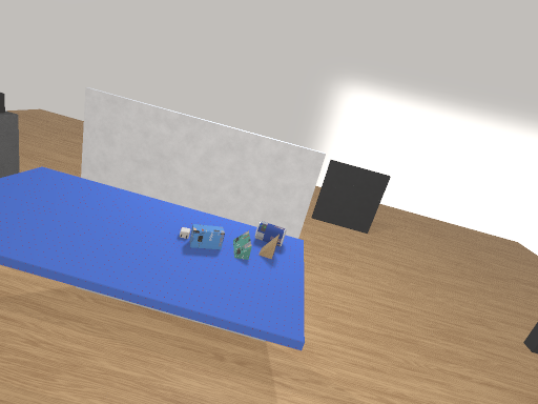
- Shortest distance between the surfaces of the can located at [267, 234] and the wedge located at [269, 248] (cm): 3.1
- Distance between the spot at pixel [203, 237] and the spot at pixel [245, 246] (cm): 15.0
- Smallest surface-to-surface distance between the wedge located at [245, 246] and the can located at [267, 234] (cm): 3.8
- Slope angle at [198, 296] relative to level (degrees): 0
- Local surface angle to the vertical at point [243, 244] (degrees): 45
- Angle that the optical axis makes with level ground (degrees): 20
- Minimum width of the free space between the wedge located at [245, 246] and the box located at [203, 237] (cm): 4.6
